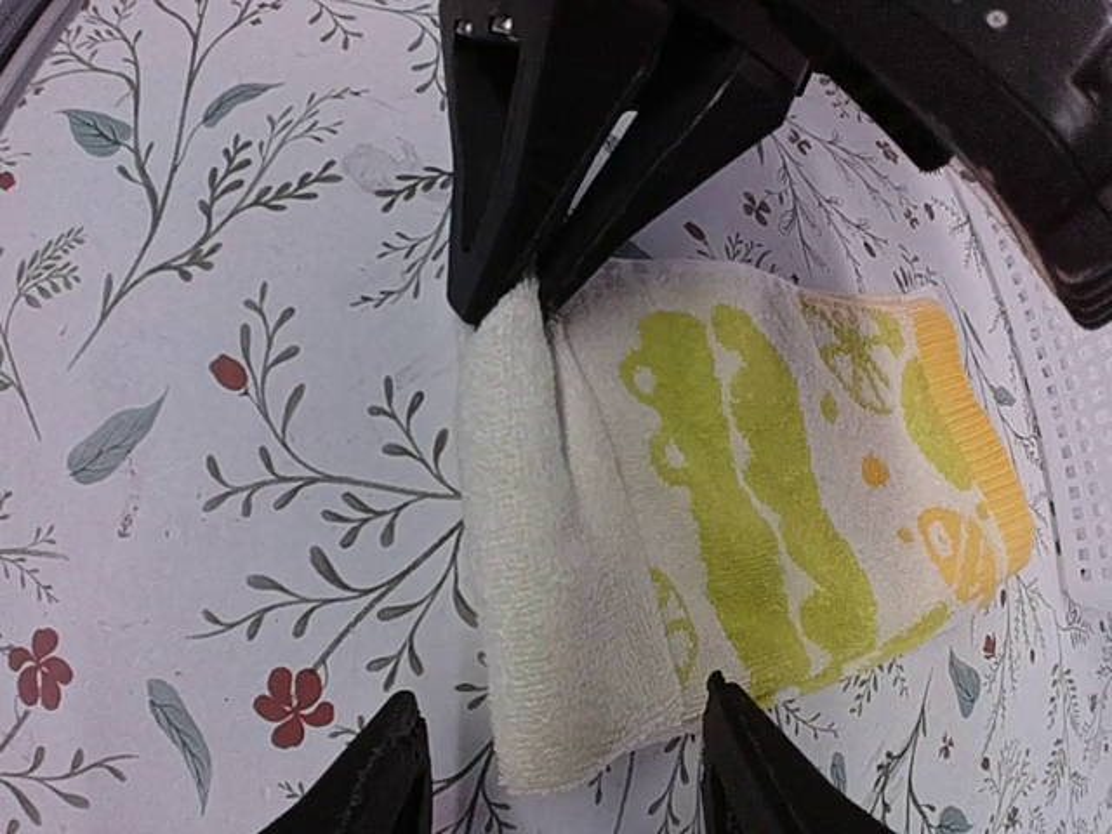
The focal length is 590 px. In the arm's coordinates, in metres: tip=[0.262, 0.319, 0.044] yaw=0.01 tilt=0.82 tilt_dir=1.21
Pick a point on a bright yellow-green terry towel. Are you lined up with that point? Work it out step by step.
Bright yellow-green terry towel: at (739, 473)
Where the gripper would land if lowered vertically: (552, 708)
Error right in the picture ≈ 0.060 m
Error up in the picture ≈ 0.051 m
Picture right, in the arm's axes = (cos(yaw), sin(yaw)) = (cos(0.01), sin(0.01)) = (1.000, 0.010)
Picture up, in the arm's axes = (-sin(yaw), cos(yaw)) = (-0.010, 1.000)
Move = error right * picture right + error up * picture up = 0.060 * (1.000, 0.010) + 0.051 * (-0.010, 1.000) = (0.059, 0.052) m
New position = tip + move = (0.262, 0.319) + (0.059, 0.052) = (0.321, 0.371) m
Length of the move = sqrt(0.059^2 + 0.052^2) = 0.079 m
Lined up (within 0.02 m)? 0.079 >= 0.02, so no
